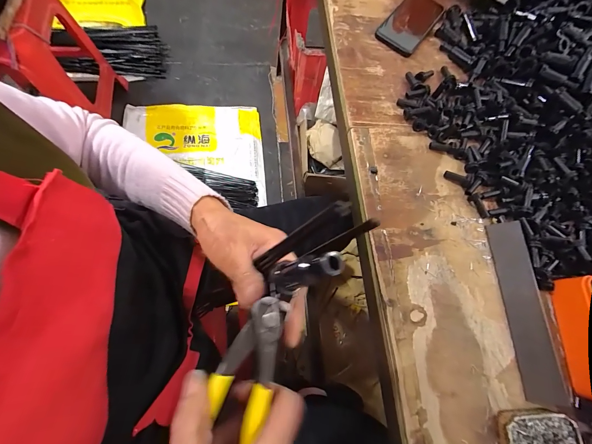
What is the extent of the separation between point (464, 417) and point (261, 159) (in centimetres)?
108.8

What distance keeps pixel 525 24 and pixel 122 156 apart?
2.211 feet

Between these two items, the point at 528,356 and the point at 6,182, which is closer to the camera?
the point at 6,182

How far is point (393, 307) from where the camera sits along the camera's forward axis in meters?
0.35

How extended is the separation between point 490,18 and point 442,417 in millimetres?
653

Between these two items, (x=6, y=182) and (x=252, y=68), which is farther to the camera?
(x=252, y=68)

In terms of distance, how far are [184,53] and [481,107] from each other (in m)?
1.31

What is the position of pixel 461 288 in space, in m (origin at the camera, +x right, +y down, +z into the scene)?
(0.218, 0.087, 0.368)

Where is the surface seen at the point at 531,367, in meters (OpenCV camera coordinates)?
(0.285, 0.176, 0.338)

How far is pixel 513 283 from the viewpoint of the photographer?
36.6 centimetres

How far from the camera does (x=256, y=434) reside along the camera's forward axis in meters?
0.18

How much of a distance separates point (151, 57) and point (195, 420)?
4.822 feet

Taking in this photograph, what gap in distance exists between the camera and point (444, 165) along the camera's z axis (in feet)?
1.40

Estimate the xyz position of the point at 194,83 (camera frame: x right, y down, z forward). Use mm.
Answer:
(-465, -637, 1283)

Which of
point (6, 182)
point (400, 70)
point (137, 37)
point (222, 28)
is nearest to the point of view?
point (6, 182)

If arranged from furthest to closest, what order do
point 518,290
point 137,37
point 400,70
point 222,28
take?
point 222,28 → point 137,37 → point 400,70 → point 518,290

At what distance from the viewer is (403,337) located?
33.8 cm

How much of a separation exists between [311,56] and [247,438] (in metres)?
0.89

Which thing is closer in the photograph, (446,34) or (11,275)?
(11,275)

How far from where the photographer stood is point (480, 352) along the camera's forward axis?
13.56 inches

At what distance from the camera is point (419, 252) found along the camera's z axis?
14.82 inches

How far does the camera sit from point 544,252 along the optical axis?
385mm

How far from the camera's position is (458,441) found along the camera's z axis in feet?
1.01
